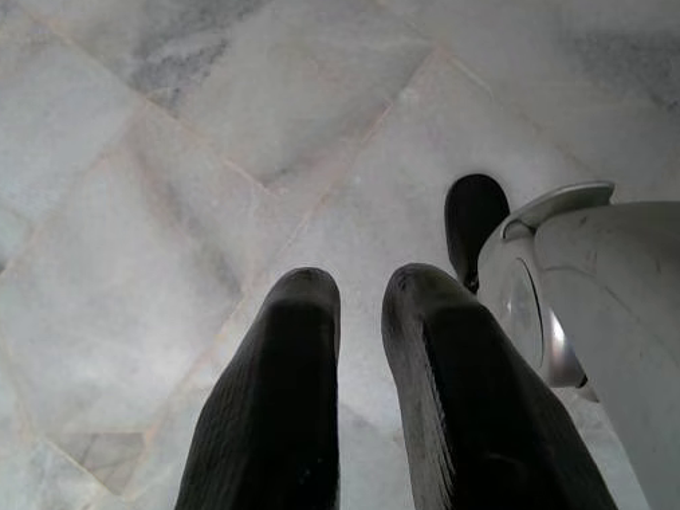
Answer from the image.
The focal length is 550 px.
From the look of it, the point at [50, 306] is 72.7cm from the camera.
From the look of it, the point at [116, 372] is 71.9cm from the camera.
From the look of it, the point at [18, 439] is 75.2cm from the camera.
From the look of it, the point at [632, 293] is 16.3cm from the camera.
From the look of it, the point at [295, 4] is 64.5cm from the camera.
